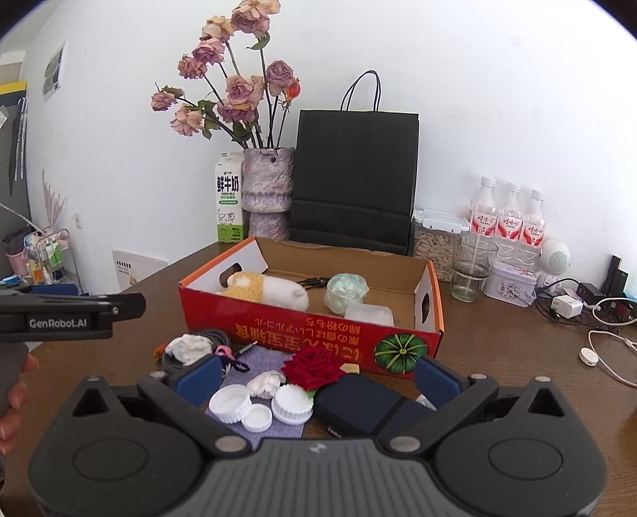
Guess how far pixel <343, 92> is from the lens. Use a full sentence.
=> From where the picture was taken, pixel <343, 92> is about 58.4 centimeters away.
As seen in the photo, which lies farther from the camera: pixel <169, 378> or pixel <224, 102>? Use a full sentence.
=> Between pixel <169, 378> and pixel <224, 102>, the more distant from the lens is pixel <224, 102>.
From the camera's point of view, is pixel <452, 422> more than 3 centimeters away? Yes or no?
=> yes
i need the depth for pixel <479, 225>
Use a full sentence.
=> The camera is separated from pixel <479, 225> by 54.2 centimeters.
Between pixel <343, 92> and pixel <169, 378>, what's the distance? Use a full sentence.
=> The distance from pixel <343, 92> to pixel <169, 378> is 70.4 centimeters.
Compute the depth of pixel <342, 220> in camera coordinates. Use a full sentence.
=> The z-distance from the camera to pixel <342, 220> is 60.1 centimeters.
